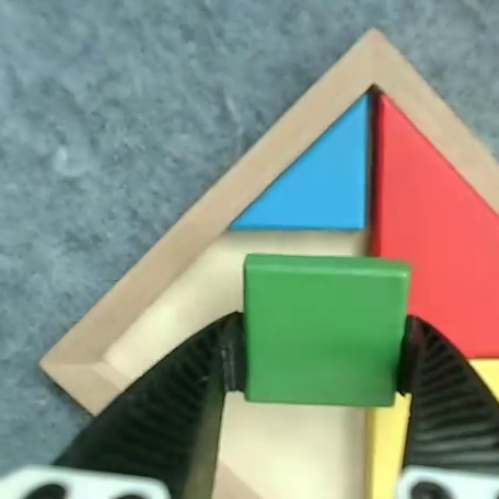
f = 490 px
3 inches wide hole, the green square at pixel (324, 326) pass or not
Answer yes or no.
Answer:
yes
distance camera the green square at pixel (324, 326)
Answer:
4.3 inches
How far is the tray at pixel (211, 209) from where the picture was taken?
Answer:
4.9 inches
